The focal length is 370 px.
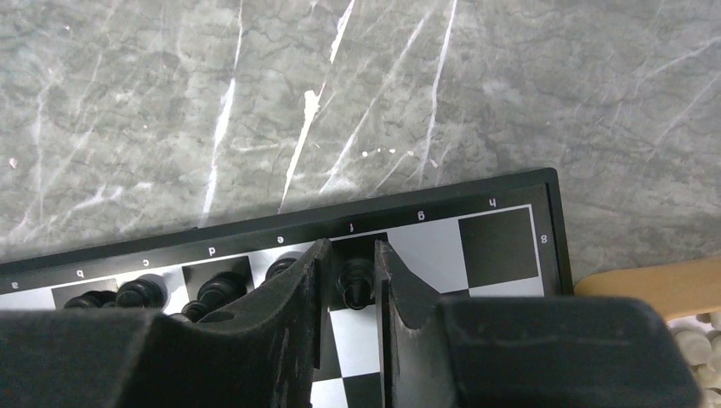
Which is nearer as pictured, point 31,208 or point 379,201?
point 379,201

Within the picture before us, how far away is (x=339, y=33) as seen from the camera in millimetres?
175

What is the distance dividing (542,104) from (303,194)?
122mm

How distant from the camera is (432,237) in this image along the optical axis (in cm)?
16.3

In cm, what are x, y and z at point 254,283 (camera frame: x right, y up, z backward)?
(-5.1, -3.7, -16.7)

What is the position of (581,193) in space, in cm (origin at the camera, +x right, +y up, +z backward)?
(10.3, 0.4, -17.7)

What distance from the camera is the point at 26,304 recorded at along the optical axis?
0.559 ft

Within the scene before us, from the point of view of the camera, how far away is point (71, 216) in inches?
7.24

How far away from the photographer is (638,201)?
6.93 inches

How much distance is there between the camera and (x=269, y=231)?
165mm

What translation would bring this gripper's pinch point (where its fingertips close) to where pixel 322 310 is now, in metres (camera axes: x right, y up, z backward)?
(-0.010, -0.020, 0.018)

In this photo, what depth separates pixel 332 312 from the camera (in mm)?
167

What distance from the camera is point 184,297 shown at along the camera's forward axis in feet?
0.552

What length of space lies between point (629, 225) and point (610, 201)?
15 mm

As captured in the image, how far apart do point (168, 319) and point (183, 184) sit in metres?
0.160

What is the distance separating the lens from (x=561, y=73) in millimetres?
173

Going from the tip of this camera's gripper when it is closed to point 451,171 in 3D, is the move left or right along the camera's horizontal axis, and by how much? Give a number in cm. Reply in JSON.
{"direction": "right", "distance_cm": 4.6}

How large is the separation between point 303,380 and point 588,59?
0.183 m

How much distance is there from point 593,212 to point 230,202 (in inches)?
6.96

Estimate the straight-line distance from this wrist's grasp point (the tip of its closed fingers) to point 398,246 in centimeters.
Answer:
2.4

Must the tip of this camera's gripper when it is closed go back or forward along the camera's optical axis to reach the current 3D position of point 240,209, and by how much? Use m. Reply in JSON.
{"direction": "forward", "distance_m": 0.032}

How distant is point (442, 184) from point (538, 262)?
0.055m

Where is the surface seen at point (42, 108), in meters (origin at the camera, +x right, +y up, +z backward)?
(-0.161, 0.046, -0.181)
